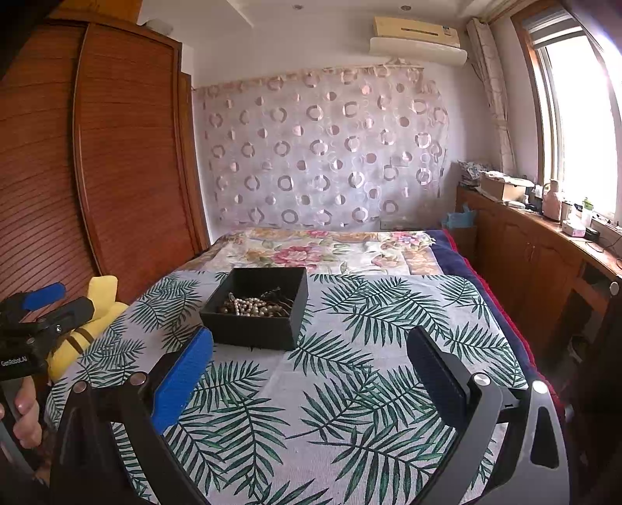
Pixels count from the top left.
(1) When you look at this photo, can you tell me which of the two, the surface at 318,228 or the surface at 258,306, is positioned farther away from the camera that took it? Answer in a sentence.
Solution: For the surface at 318,228 versus the surface at 258,306, the deeper object is the surface at 318,228.
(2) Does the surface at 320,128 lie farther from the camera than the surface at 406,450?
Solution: Yep.
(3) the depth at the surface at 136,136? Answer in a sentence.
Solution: The distance from the camera to the surface at 136,136 is 0.801 metres.
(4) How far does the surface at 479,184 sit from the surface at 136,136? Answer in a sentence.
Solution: The actual distance between the surface at 136,136 and the surface at 479,184 is close to 2.330 metres.
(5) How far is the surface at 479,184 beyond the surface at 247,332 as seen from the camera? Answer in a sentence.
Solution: The depth of the surface at 479,184 exceeds that of the surface at 247,332 by 1.237 metres.
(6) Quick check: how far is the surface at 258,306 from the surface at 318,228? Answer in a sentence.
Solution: Measured point to point, the surface at 258,306 and the surface at 318,228 are 1.935 metres apart.
